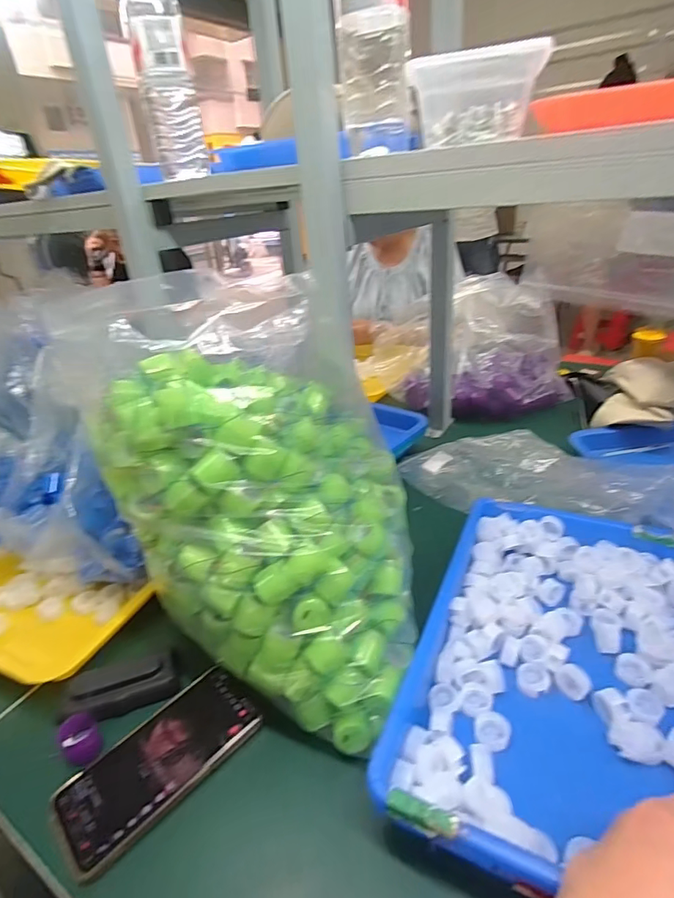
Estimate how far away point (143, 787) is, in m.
0.397
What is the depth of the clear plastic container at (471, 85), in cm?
43.4
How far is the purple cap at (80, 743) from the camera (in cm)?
41.9
